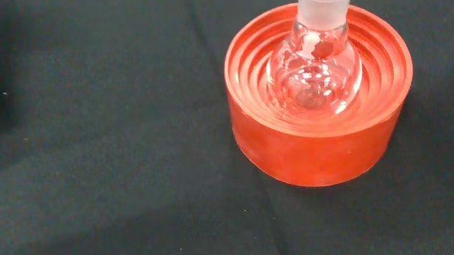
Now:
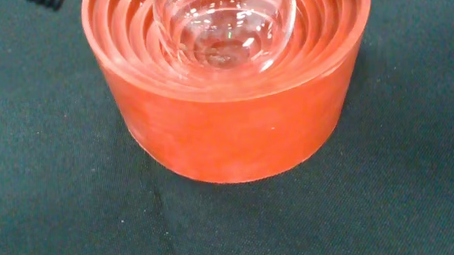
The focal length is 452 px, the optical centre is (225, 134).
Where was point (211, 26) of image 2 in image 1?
[304, 84]
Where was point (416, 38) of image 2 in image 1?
[442, 84]
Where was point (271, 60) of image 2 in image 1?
[344, 105]
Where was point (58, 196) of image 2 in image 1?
[200, 193]
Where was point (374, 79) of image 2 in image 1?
[412, 115]
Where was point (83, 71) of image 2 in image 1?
[204, 107]
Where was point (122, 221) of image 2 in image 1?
[245, 210]
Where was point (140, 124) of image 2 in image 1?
[259, 148]
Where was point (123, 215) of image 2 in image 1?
[245, 206]
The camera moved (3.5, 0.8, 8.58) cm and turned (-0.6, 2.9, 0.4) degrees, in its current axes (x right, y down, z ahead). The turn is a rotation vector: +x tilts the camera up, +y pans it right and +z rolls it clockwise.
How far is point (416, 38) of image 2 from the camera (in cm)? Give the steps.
Same point in image 1: (442, 84)
Lens distortion: small
With the camera's turn undone = (442, 84) rotated by (0.6, -2.9, -0.4) degrees = (414, 79)
Disparity in y = 79 - 38 = 41 px
Pixels from centre = 79 - 134 = -55 px
Depth = (focal length * move down - pixels from centre * move ahead) / disparity = (452 * 0.8 - (-55) * 8.58) / 41 = (361.6 - (-471.9)) / 41 = 833.5 / 41 = 20.3 cm
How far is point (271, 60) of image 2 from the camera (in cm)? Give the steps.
Same point in image 1: (344, 105)
Lens distortion: small
With the camera's turn undone = (344, 105) rotated by (0.6, -2.9, -0.4) degrees = (320, 100)
Disparity in x = 320 - 271 = 49 px
Pixels from centre = 320 - 225 = 95 px
Depth = (focal length * move right - pixels from centre * move ahead) / disparity = (452 * 3.5 - 95 * 8.58) / 49 = (1582 - 815.1) / 49 = 766.9 / 49 = 15.7 cm
